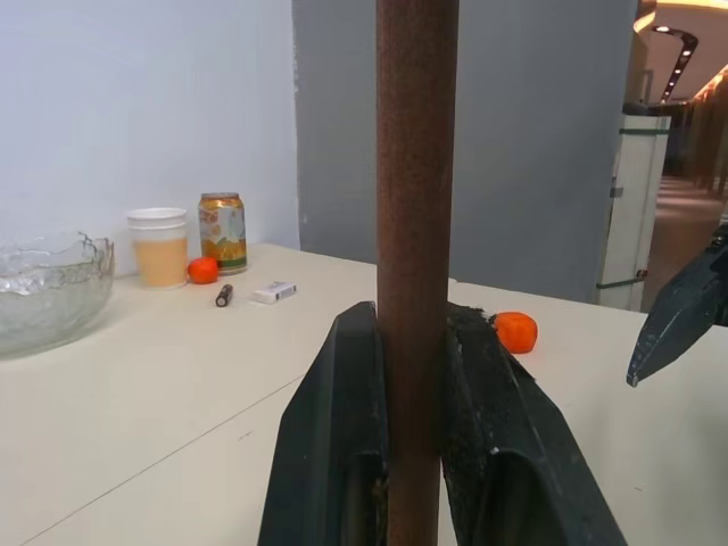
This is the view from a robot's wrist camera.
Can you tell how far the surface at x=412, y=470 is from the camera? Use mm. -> 84
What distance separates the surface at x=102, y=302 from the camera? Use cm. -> 47.6
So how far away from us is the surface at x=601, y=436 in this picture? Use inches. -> 11.6
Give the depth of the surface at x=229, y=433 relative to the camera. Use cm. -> 29.9
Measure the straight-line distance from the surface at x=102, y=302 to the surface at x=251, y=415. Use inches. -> 10.3
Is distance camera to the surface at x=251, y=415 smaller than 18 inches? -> Yes
